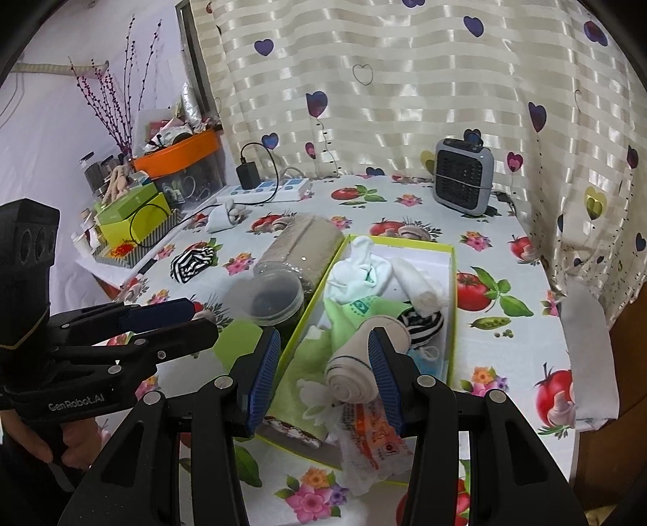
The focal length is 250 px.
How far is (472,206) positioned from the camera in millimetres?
376

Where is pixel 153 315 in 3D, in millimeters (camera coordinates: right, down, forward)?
(-123, 32, 150)

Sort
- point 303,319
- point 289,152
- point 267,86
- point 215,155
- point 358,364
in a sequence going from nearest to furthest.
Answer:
point 358,364 → point 303,319 → point 267,86 → point 289,152 → point 215,155

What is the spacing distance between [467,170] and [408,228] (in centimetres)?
15.4

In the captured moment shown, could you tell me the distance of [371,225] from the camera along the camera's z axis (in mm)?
420

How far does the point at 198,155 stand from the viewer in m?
0.598

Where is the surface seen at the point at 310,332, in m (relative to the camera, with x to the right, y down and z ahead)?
(-0.011, 0.060, 0.239)

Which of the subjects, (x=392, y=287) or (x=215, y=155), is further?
(x=215, y=155)

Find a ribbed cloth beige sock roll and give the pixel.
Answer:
[364,356]

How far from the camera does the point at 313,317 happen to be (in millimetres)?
260

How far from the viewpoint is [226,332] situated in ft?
0.717

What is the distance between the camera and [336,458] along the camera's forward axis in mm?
147

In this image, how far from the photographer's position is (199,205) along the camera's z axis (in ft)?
2.260

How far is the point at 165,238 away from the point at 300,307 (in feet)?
1.677

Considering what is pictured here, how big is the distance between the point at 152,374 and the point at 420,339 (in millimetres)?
208

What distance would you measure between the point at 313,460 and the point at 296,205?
1.584ft

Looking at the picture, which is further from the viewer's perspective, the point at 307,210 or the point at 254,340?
the point at 307,210

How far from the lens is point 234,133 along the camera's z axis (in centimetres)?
60.4
